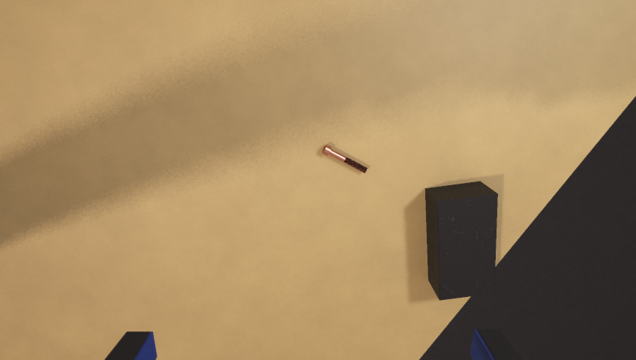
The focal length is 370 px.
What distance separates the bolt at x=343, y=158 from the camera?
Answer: 0.329 m.
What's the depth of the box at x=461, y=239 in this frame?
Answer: 0.328 m.
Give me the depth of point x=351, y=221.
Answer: 0.357 m.
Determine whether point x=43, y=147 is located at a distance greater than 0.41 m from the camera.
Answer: No.
